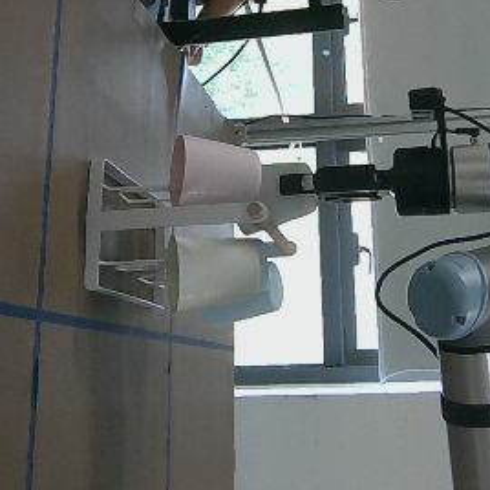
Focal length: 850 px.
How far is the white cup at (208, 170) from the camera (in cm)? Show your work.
True size ≈ 9.1 cm
Edge pixels: (170, 170), (260, 170)
Size in the image = 260 − 170 = 90 px
Depth = focal length × true size ÷ size in the image = 850 × 9.1 ÷ 90 = 85.9 cm
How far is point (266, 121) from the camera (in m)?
1.565
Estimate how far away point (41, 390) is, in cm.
71.4
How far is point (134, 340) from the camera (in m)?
0.960
